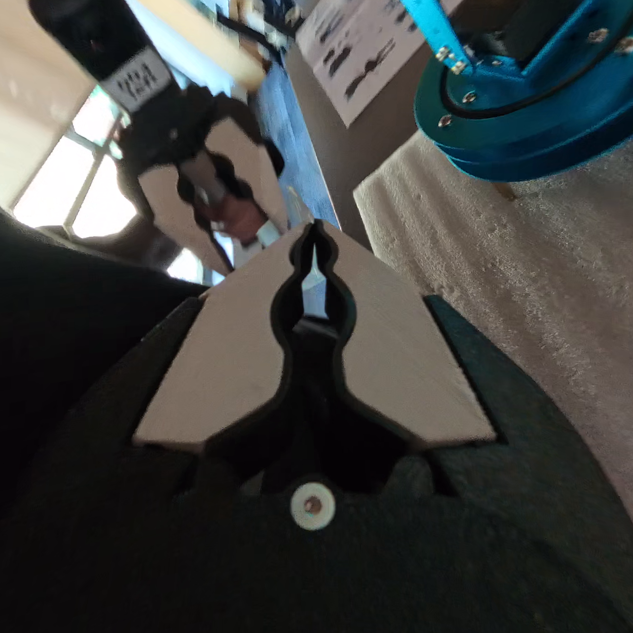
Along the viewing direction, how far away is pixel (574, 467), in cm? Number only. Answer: 6
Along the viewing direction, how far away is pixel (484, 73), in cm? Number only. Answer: 17
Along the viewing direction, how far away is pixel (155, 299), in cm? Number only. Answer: 29
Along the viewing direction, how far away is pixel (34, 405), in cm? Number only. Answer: 21
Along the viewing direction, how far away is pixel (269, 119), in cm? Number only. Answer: 378
